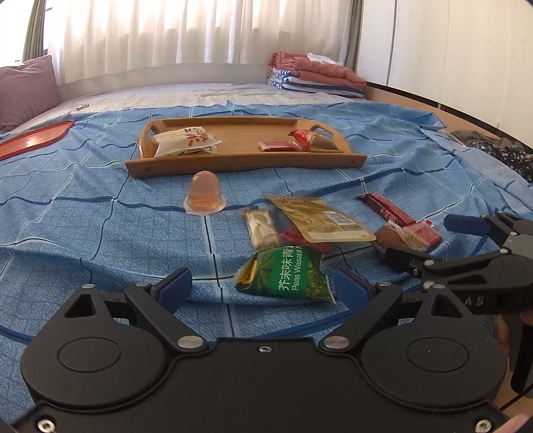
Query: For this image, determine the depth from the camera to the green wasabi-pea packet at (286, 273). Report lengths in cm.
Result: From the viewpoint of this photo, the green wasabi-pea packet at (286, 273) is 16.6 centimetres away.
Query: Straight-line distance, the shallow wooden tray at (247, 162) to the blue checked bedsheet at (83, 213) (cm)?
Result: Going straight from the shallow wooden tray at (247, 162) to the blue checked bedsheet at (83, 213) covers 22.2 centimetres.
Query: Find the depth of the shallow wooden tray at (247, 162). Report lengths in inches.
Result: In this image, the depth of the shallow wooden tray at (247, 162) is roughly 13.4 inches.
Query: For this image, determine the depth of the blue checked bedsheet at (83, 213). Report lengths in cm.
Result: From the lens, the blue checked bedsheet at (83, 213) is about 21.8 centimetres away.
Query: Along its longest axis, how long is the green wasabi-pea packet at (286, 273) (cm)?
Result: At its longest, the green wasabi-pea packet at (286, 273) measures roughly 6.0 centimetres.
